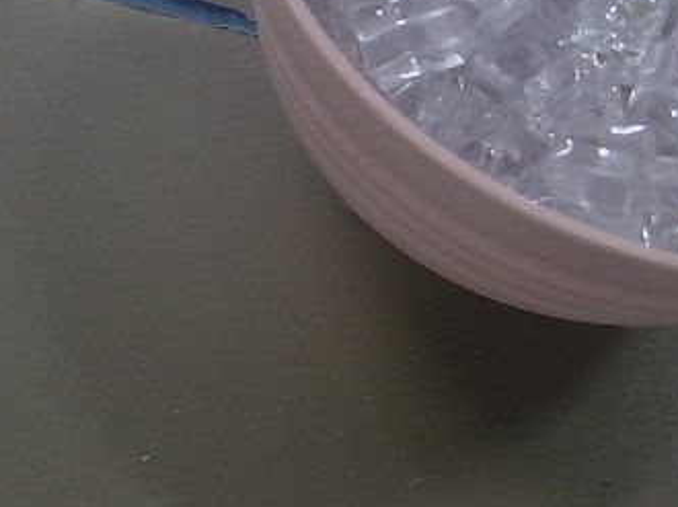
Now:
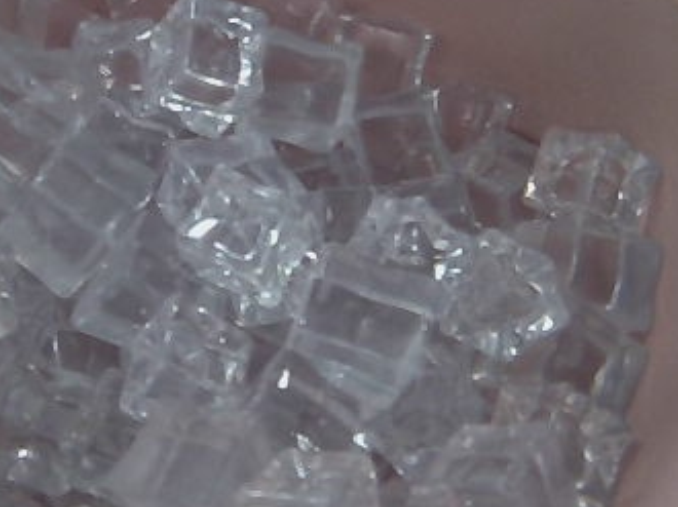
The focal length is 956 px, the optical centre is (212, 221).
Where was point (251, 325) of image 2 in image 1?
[613, 78]
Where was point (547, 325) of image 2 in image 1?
out of view
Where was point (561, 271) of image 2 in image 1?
out of view
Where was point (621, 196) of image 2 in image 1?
out of view
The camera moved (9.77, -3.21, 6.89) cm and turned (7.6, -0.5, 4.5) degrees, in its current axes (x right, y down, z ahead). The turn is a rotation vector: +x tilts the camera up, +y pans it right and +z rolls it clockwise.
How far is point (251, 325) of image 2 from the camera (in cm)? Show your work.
Match in image 1: (613, 78)
Lens distortion: small
With the camera's turn undone = (613, 78) rotated by (-7.6, 0.5, -4.5) degrees = (610, 175)
Shift in x = 610 - 251 = 359 px
Pixels from centre = 610 - 212 = 398 px
Depth = (focal length × move right - pixels from centre × move ahead) / shift = (956 × 9.77 - 398 × 6.89) / 359 = (9340.12 - 2742.22) / 359 = 6597.9 / 359 = 18.4 cm
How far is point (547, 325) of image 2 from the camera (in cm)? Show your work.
Match in image 1: out of view, so can't triangulate
Estimated depth ≈ 18.7 cm
